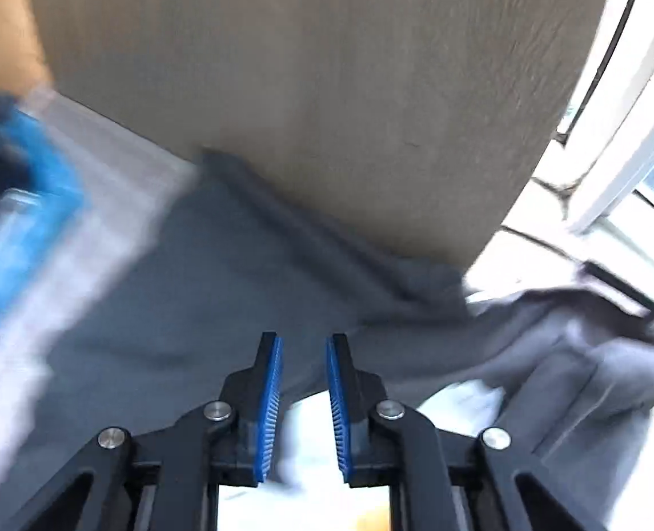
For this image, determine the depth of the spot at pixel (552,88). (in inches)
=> Estimated at 4 in.
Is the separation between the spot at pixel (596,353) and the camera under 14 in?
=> Yes.
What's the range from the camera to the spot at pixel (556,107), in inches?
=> The spot at pixel (556,107) sits about 4 in away.
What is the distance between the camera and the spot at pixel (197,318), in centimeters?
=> 21 cm or so.
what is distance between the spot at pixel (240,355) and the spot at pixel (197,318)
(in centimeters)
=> I get 4 cm.
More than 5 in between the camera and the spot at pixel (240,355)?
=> Yes.
